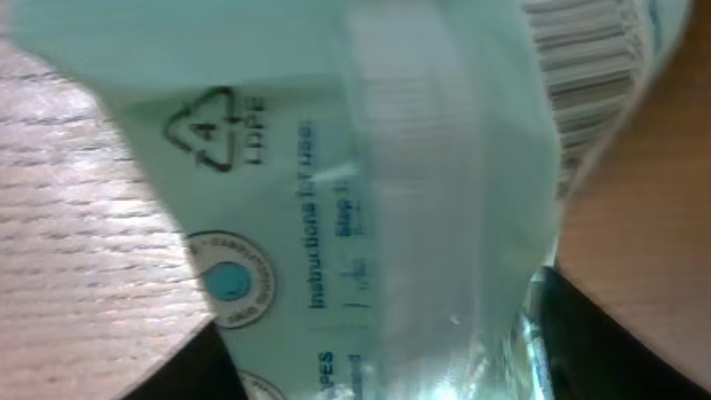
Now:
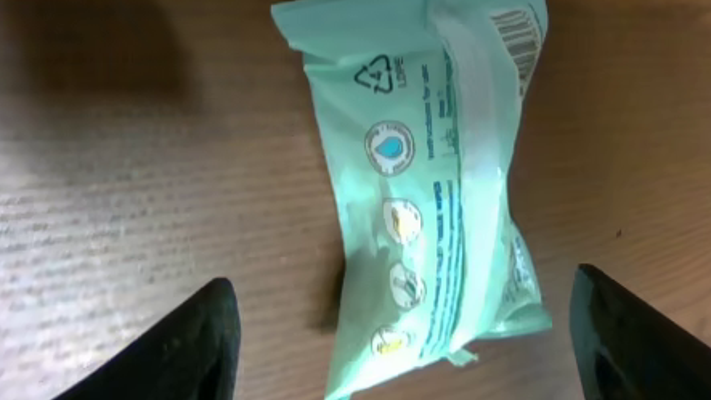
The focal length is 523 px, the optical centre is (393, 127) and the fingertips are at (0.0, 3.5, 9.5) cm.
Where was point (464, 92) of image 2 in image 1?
[391, 199]
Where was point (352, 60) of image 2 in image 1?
[158, 89]
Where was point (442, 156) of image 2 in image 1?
[342, 308]
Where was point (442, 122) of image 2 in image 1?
[344, 245]
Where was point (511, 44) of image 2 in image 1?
[560, 79]
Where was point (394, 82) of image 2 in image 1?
[238, 152]
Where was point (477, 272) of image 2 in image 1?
out of view
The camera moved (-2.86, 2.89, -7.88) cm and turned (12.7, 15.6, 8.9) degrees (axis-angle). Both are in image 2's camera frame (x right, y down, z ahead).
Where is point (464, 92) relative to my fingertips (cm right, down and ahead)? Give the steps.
In image 1: (391, 199)
Lens distortion: small
Corrected for the turn = (391, 199) rotated by (-12.7, -15.6, -8.9) degrees = (263, 340)
Parallax in y = 340 − 92 = 248 px
Pixels from centre = 340 − 127 = 213 px
Depth = (focal length × move down − pixels from centre × move ahead) ÷ parallax = (523 × 2.89 − 213 × (-7.88)) ÷ 248 = (1511.47 − (-1678.44)) ÷ 248 = 3189.91 ÷ 248 = 12.9 cm
Right of the camera = (x − centre x) × depth ÷ focal length = (464 − 393) × 12.9 ÷ 523 = 1.8 cm
Down from the camera = (y − centre y) × depth ÷ focal length = (92 − 127) × 12.9 ÷ 523 = -0.9 cm
From the fingertips = (right, down, depth) − fingertips = (1.8, -0.9, 12.9) − (0.0, 3.5, 9.5) = (1.8, -4.4, 3.4) cm
Would closing now pinch that exact spot? no
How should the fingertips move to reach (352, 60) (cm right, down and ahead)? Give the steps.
In image 1: (158, 89)
Lens distortion: small
Corrected for the turn = (158, 89) rotated by (-12.7, -15.6, -8.9) degrees = (-43, 267)
Parallax in x = -43 − 352 = -395 px
Pixels from centre = -43 − 393 = -436 px
Depth = (focal length × move right − pixels from centre × move ahead) ÷ parallax = (523 × (-2.86) − (-436) × (-7.88)) ÷ (-395) = (-1495.78 − 3435.68) ÷ (-395) = -4931.46 ÷ (-395) = 12.5 cm
Right of the camera = (x − centre x) × depth ÷ focal length = (352 − 393) × 12.5 ÷ 523 = -1.0 cm
Down from the camera = (y − centre y) × depth ÷ focal length = (60 − 127) × 12.5 ÷ 523 = -1.6 cm
From the fingertips = (right, down, depth) − fingertips = (-1.0, -1.6, 12.5) − (0.0, 3.5, 9.5) = (-1.0, -5.1, 3.0) cm
Would closing now pinch that exact spot? no
